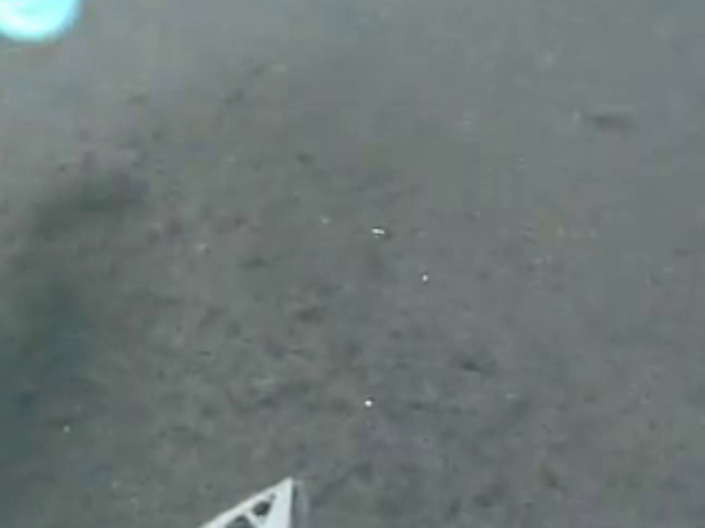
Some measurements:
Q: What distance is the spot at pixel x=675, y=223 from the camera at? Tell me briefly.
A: The depth of the spot at pixel x=675, y=223 is 29.3 centimeters.
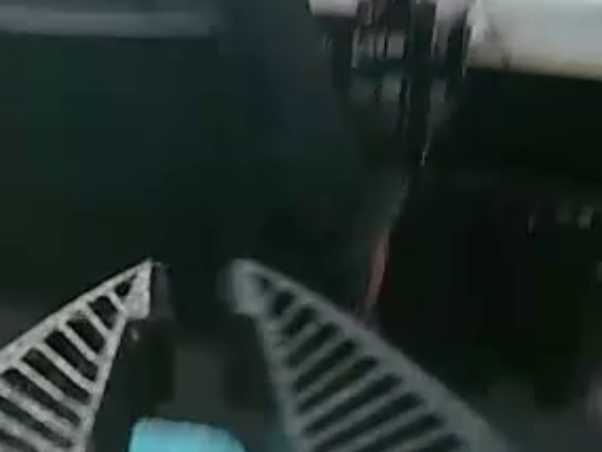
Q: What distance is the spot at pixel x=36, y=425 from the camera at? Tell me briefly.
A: The depth of the spot at pixel x=36, y=425 is 10.4 centimeters.
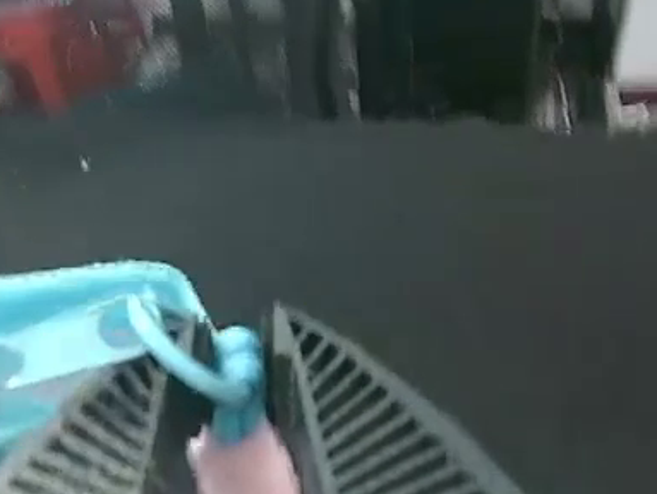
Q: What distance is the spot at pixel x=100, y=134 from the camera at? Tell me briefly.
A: The depth of the spot at pixel x=100, y=134 is 45.7 centimeters.
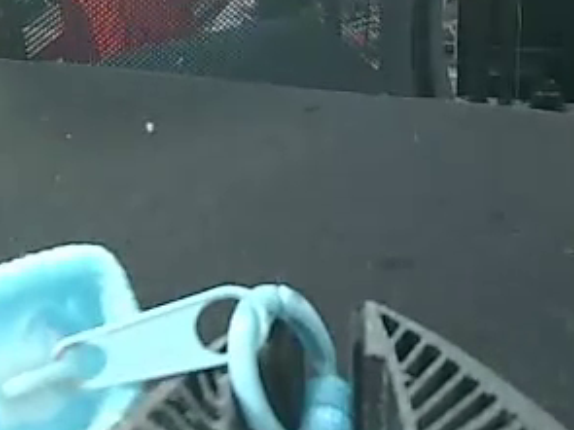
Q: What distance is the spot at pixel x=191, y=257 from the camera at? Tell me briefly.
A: The depth of the spot at pixel x=191, y=257 is 35.7 centimeters.
